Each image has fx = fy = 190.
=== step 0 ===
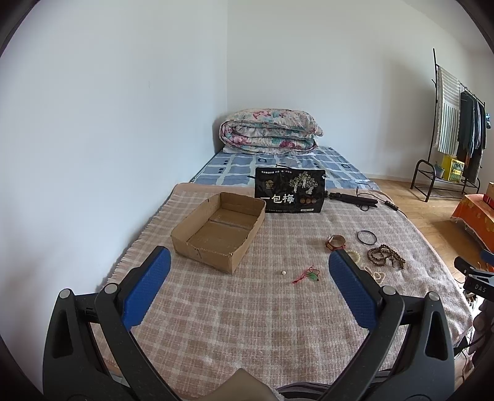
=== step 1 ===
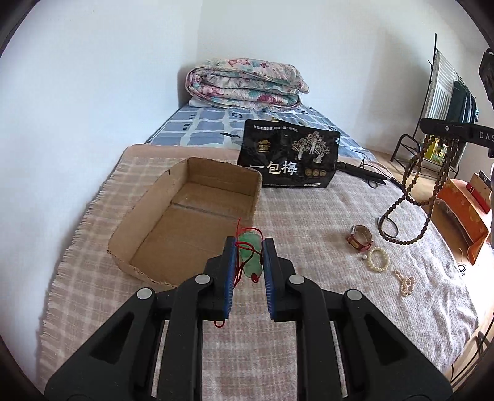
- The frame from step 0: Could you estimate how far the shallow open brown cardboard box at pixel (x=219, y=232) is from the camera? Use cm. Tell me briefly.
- 53.4 centimetres from the camera.
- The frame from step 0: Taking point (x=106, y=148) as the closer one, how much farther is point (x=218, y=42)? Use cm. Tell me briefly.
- Point (x=218, y=42) is 76.0 centimetres farther back.
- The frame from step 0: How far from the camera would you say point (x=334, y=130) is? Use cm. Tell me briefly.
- The depth is 168.1 centimetres.
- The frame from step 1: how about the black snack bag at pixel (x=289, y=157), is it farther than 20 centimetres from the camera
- yes
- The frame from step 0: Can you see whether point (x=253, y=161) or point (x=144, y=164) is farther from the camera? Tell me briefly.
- It would be point (x=253, y=161).
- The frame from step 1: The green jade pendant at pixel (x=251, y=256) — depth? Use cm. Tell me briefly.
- Close to 11.0 centimetres.
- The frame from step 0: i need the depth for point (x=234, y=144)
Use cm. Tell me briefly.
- Approximately 133.3 centimetres.
